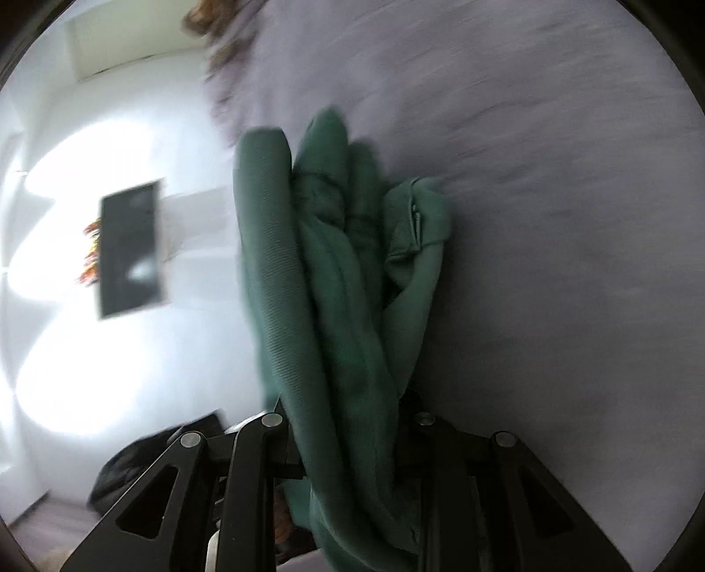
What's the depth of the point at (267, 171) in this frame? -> about 7.3 centimeters
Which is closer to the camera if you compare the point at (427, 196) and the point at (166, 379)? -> the point at (427, 196)
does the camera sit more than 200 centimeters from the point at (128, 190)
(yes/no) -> no
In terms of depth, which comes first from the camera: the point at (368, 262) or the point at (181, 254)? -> the point at (368, 262)
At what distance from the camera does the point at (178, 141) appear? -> about 123.1 centimeters
